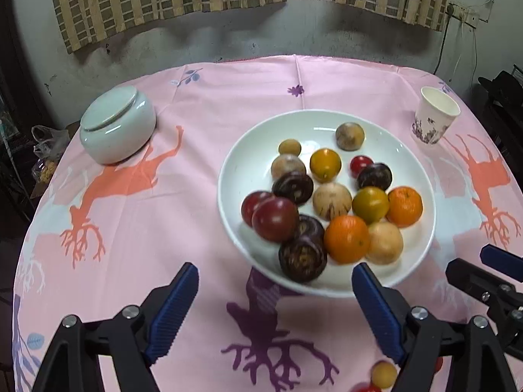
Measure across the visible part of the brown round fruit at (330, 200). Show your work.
Actual size ≈ 4.1 cm
Edges: (313, 207), (350, 193)
Apparent size = sqrt((350 - 313)^2 + (207 - 193)^2) = 40 px
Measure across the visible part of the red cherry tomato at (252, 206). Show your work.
Actual size ≈ 3.5 cm
Edges: (243, 219), (264, 191)
Apparent size = sqrt((264 - 243)^2 + (219 - 191)^2) = 35 px
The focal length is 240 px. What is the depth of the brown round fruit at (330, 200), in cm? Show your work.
Distance from the camera = focal length * actual size / apparent size = 240 * 4.1 / 40 = 24.6 cm
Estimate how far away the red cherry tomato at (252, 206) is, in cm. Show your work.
Distance from the camera = focal length * actual size / apparent size = 240 * 3.5 / 35 = 24.0 cm
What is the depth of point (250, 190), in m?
0.277
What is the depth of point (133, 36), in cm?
65.7
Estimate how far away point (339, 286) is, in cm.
20.7
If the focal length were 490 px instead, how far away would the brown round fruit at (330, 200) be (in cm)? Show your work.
Distance from the camera = focal length * actual size / apparent size = 490 * 4.1 / 40 = 50.2 cm
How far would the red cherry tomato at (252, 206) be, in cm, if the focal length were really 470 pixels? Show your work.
Distance from the camera = focal length * actual size / apparent size = 470 * 3.5 / 35 = 47.0 cm
